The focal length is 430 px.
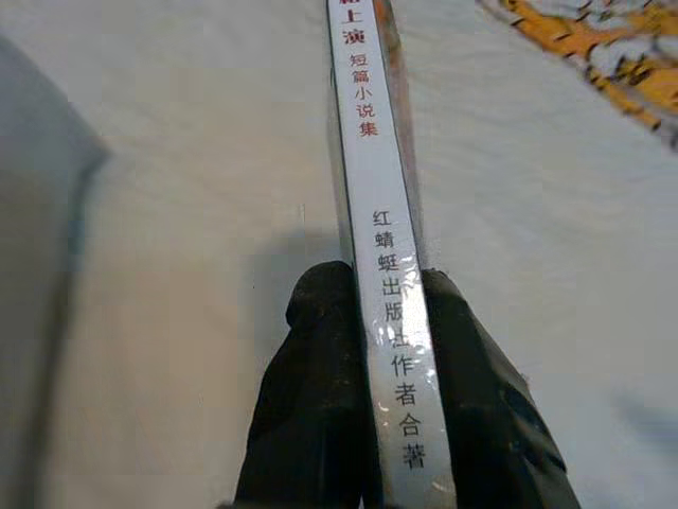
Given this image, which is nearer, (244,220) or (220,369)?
(220,369)

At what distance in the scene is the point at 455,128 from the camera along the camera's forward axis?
46.0 cm

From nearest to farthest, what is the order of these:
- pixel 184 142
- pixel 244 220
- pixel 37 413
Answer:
pixel 37 413
pixel 244 220
pixel 184 142

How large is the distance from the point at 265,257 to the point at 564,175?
1.025ft

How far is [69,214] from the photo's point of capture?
278mm

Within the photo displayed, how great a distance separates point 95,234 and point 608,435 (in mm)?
363

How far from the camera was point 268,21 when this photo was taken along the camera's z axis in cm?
57.0

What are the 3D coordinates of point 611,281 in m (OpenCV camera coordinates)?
(0.218, 0.019, 0.345)

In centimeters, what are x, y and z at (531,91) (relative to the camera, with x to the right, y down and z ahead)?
(23.8, -20.7, 53.5)

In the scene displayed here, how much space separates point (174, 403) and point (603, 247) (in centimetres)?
35.5

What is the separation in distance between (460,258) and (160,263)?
0.729ft

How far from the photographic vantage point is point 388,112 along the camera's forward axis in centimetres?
8.7

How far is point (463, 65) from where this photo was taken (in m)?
0.561

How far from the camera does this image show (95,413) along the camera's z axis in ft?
0.752

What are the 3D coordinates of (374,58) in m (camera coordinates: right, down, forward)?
(0.007, -0.043, 0.093)

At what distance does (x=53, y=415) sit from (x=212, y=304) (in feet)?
0.332

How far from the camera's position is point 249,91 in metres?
0.456

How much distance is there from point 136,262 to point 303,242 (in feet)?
0.386

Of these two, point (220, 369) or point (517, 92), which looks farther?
point (517, 92)

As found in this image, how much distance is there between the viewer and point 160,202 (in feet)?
1.103

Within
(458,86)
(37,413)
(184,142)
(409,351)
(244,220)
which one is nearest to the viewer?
(409,351)

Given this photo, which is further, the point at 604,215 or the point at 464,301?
the point at 604,215

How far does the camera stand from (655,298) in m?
0.339
